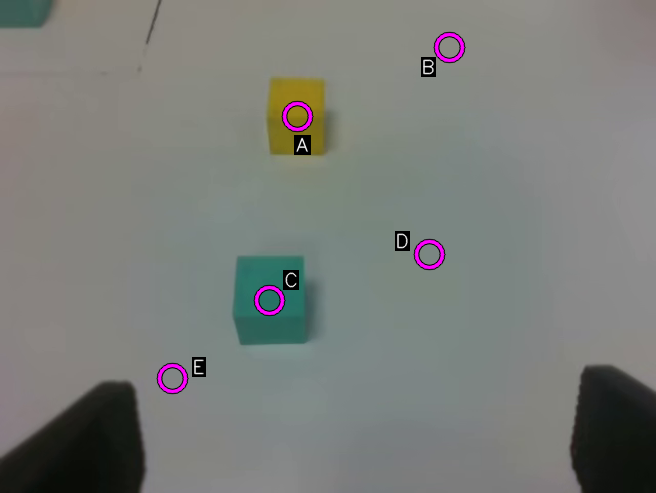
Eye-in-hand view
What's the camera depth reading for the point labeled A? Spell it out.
Sixteen inches.
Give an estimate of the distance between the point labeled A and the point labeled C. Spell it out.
Six inches.
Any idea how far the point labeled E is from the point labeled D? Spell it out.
Eight inches.
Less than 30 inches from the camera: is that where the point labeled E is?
Yes.
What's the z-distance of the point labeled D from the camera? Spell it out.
Sixteen inches.
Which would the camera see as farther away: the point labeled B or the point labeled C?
The point labeled B.
